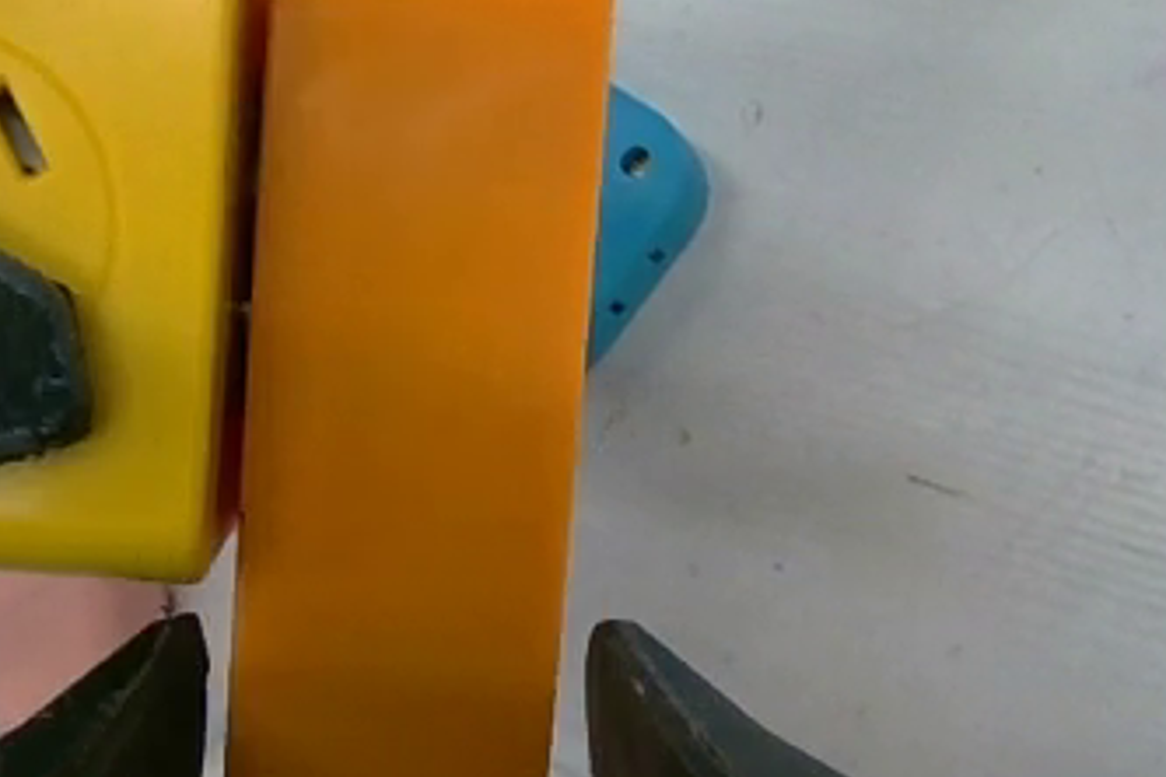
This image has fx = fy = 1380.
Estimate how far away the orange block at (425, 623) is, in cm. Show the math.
Actual span ≈ 2.9 cm
Endpoints: (238, 609), (559, 633)
Span in the image = √((559 - 238)² + (633 - 609)²) = 322 px
Depth = focal length · actual span / span in the image = 1380 · 2.9 / 322 = 12.4 cm
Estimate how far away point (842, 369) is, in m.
0.26
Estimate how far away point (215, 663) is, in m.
0.31
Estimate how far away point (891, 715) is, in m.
0.24
